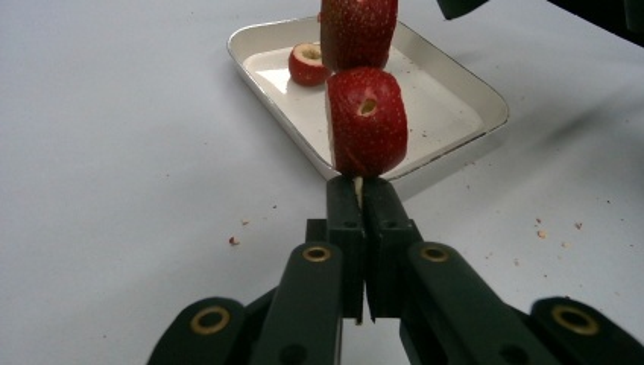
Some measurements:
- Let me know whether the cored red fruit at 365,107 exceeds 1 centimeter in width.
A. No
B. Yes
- B. Yes
